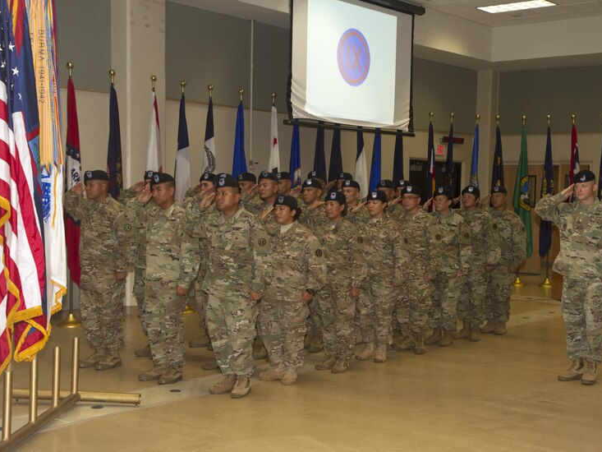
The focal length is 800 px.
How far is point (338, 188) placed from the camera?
9516 millimetres

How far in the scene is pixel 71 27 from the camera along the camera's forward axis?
29.9 ft

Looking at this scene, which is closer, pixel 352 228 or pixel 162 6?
pixel 352 228

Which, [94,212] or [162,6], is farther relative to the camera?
[162,6]

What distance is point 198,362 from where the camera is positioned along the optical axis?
687 cm

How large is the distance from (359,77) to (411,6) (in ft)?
5.19

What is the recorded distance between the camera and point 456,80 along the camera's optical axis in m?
14.7

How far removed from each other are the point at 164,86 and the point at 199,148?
1041 mm

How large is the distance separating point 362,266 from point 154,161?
3.57 meters

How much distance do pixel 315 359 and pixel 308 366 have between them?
31cm

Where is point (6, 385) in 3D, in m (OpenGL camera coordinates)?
(-1.46, -0.79, -3.97)

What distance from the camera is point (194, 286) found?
7.65 meters

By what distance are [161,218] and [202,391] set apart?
4.41ft

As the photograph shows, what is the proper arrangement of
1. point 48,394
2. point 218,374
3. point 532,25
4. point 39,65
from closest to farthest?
point 39,65 → point 48,394 → point 218,374 → point 532,25

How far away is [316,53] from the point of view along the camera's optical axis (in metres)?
10.5

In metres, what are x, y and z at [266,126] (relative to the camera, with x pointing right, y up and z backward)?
(-0.49, 1.41, -11.42)

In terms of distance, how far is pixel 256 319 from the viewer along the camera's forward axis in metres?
6.33

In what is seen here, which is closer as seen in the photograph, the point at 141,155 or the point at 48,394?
the point at 48,394

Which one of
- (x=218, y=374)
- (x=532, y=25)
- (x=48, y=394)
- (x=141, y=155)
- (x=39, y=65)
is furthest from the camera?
(x=532, y=25)

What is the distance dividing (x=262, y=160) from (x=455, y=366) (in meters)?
5.26

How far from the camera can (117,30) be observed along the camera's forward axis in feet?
30.8

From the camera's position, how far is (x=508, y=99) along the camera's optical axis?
1511 cm

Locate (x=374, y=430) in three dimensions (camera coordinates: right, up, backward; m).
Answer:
(0.45, -1.25, -4.90)
